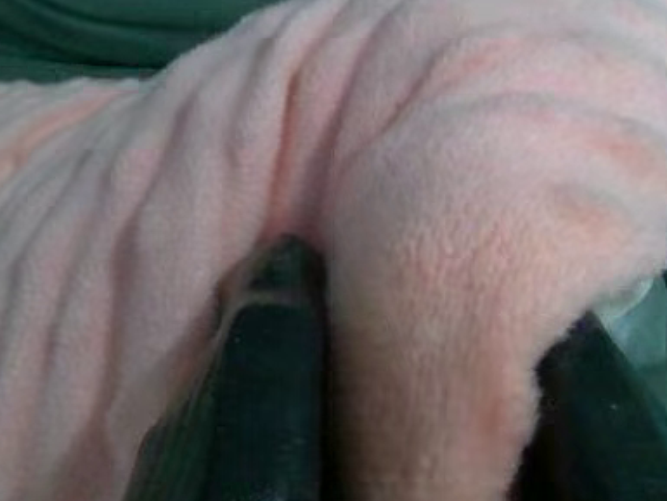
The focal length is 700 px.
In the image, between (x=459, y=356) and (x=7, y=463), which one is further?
(x=7, y=463)

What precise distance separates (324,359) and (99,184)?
73 millimetres

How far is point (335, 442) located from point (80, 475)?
48 millimetres

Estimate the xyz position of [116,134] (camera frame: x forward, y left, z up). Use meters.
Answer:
(0.132, 0.042, 0.022)

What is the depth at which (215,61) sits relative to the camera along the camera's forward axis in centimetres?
12.9

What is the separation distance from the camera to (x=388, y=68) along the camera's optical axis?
0.104 metres

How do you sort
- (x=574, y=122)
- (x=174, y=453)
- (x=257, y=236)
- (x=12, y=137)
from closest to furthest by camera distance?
(x=174, y=453), (x=574, y=122), (x=257, y=236), (x=12, y=137)

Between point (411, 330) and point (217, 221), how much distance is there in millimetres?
52

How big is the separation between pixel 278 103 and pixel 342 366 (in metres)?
0.058

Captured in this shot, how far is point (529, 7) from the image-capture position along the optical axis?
0.106 metres

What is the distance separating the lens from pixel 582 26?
10.5cm

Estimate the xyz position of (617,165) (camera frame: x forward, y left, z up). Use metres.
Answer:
(0.083, -0.034, 0.010)

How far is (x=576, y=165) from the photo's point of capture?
0.076 m

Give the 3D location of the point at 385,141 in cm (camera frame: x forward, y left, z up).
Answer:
(8.7, -0.6, 1.4)

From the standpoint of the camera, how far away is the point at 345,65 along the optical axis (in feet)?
0.365

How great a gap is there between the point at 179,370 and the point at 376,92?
49 mm

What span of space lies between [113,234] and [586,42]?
0.264ft

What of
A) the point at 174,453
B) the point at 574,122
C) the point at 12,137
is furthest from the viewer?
the point at 12,137

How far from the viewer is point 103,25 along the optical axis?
498mm

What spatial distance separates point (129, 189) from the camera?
0.395 feet

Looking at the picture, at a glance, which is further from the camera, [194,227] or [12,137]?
[12,137]

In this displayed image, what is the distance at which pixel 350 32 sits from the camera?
11.4cm

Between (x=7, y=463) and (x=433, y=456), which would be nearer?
(x=433, y=456)
